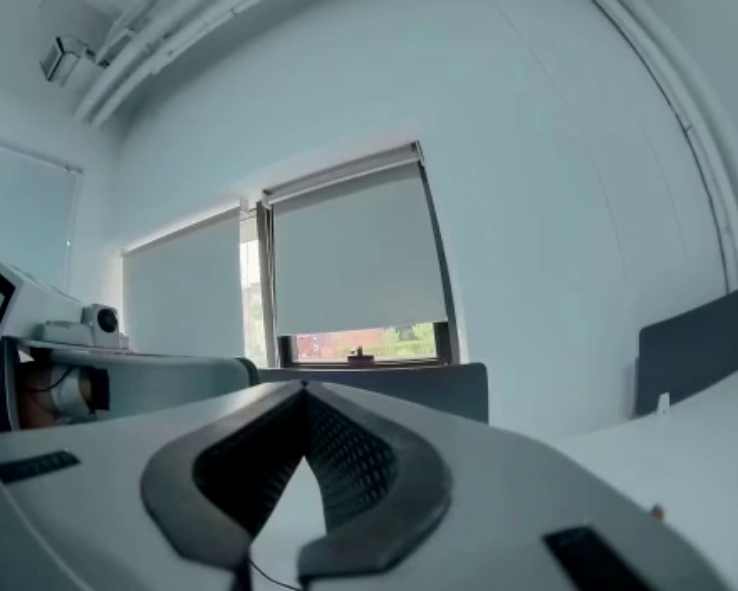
In the real scene, point (x=280, y=229) and point (x=166, y=230) are separated by 0.81 m, point to point.
In the real scene, point (x=237, y=41) and point (x=463, y=237) are separated by 1.79 m, point to point.
Along the camera's viewing axis, point (x=166, y=230) is 1.17 m out.
Looking through the camera, point (x=463, y=237) is about 0.73 m away.
In this photo, of point (x=520, y=385) and point (x=171, y=86), the one closer to the camera is point (x=520, y=385).
From point (x=490, y=76) to point (x=520, y=385) it is 0.99 m.
